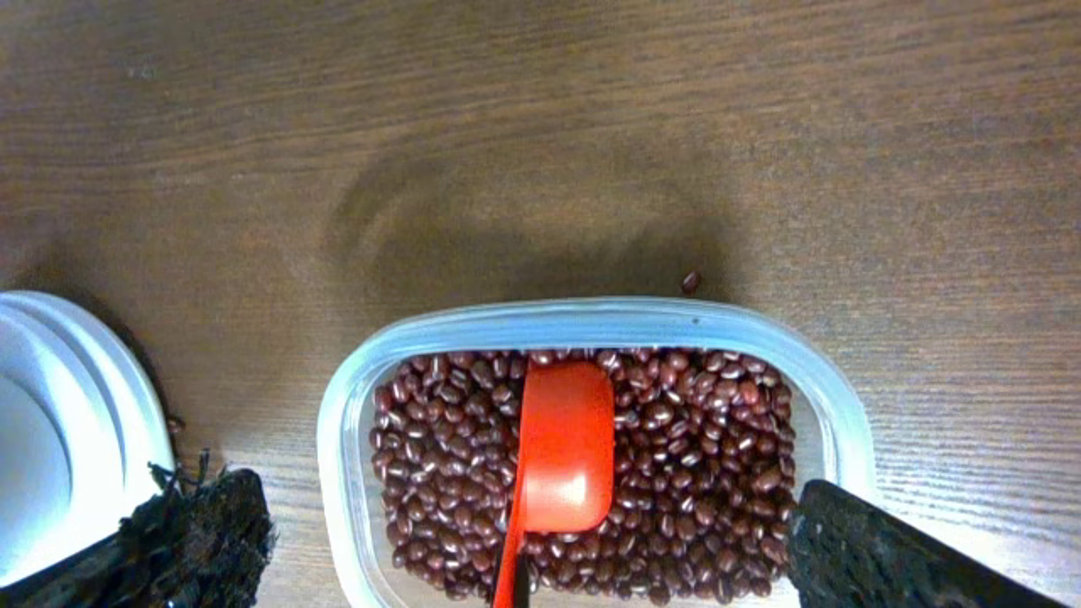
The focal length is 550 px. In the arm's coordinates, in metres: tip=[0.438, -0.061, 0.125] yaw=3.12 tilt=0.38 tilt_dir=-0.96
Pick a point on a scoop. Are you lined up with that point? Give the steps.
Scoop: at (568, 402)
Where the gripper would land: (593, 388)
Error right in the image ≈ -0.006 m
Error up in the image ≈ -0.003 m
Image right, in the arm's axes = (cos(yaw), sin(yaw)) = (cos(3.12), sin(3.12)) = (-1.000, 0.022)
Image up, in the arm's axes = (-sin(yaw), cos(yaw)) = (-0.022, -1.000)
Move = error right × image right + error up × image up = -0.006 × (-1.000, 0.022) + (-0.003) × (-0.022, -1.000) = (0.006, 0.003) m
Goal = tip + move = (0.438, -0.061) + (0.006, 0.003) = (0.444, -0.058) m
Length of the move = √(0.006² + 0.003²) = 0.007 m
Lined up (within 0.02 m)? 0.007 < 0.02, so yes
